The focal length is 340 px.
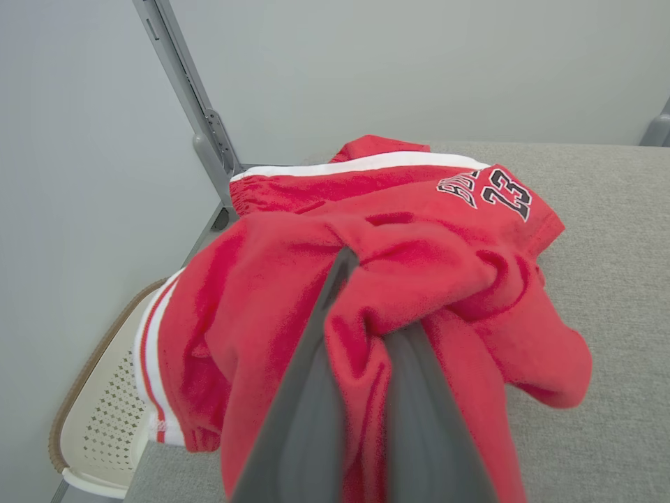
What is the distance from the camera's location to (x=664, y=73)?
1.736ft

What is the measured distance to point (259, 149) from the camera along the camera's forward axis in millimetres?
892

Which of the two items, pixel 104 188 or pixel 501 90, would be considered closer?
pixel 104 188

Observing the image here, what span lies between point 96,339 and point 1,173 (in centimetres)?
26.3

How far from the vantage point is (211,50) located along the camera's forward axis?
2.218 feet

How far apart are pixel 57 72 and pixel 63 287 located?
11.14 inches

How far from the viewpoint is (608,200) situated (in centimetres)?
27.6

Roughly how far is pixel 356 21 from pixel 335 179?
0.502 meters

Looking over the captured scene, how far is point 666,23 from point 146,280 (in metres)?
0.963

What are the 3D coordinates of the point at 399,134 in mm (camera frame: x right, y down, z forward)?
(146, -264, 755)

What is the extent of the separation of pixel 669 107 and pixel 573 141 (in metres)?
0.165

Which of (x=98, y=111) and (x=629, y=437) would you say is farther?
(x=98, y=111)

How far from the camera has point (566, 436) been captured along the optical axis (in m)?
0.179

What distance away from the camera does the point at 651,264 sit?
9.10 inches

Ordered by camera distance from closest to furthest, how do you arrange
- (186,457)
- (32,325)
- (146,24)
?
(186,457) → (32,325) → (146,24)

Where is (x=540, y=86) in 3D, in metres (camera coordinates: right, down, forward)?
(0.386, -0.311, 0.604)

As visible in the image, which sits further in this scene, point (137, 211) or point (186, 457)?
point (137, 211)

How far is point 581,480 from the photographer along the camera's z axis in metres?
0.167

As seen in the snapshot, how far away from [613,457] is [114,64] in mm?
709

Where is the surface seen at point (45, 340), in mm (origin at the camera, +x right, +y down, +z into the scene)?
(-381, 117, 455)

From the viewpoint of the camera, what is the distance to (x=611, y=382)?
0.190 meters

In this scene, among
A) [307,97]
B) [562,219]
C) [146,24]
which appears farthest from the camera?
[307,97]

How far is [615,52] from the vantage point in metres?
0.528
